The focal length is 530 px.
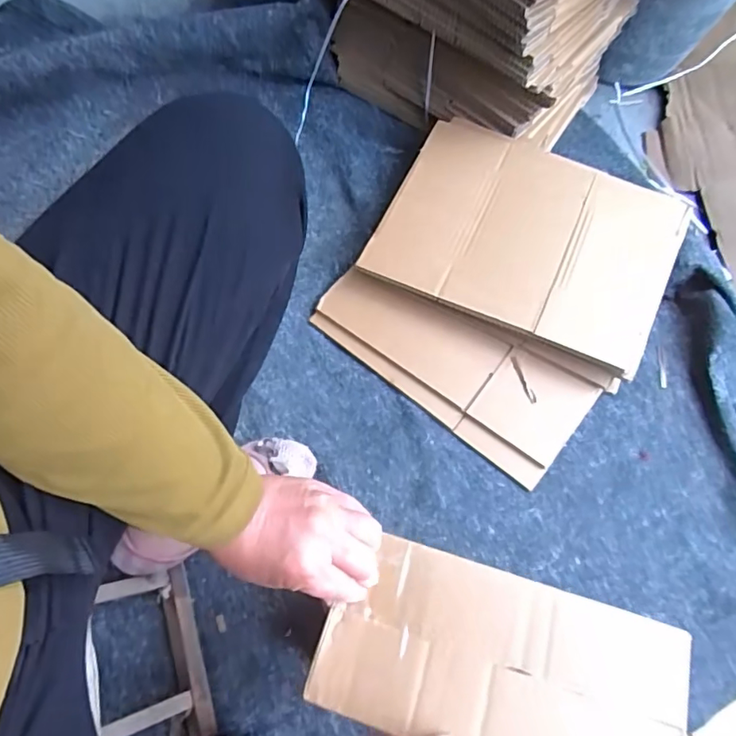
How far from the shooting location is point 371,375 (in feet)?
2.441

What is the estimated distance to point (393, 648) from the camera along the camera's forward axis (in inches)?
15.59

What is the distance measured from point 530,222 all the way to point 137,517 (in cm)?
63.8

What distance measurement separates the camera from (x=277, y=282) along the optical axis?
0.421 metres

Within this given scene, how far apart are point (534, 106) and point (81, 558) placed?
2.630 ft

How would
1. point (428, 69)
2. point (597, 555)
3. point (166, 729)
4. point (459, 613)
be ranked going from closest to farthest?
1. point (459, 613)
2. point (166, 729)
3. point (597, 555)
4. point (428, 69)

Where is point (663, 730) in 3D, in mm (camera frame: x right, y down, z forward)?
(206, 253, 372)

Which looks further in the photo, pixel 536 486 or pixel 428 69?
pixel 428 69

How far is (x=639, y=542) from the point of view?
2.156 feet

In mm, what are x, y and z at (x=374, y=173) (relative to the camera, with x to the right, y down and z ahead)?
(11, -321, 879)

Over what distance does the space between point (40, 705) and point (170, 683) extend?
33.7 cm

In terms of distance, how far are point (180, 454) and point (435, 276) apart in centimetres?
48.1

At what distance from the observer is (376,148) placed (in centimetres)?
89.5

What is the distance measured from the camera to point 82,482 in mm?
305

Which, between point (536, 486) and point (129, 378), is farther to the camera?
point (536, 486)

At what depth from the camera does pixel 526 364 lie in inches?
28.67

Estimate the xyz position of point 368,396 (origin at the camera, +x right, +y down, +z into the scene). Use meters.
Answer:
(0.001, 0.039, 0.737)

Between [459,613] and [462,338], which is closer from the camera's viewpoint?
[459,613]

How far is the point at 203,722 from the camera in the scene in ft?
1.838

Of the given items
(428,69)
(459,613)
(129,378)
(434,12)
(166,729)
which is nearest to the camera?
(129,378)

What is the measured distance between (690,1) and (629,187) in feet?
1.156

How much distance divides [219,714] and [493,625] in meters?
0.361

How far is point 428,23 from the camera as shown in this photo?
751 mm
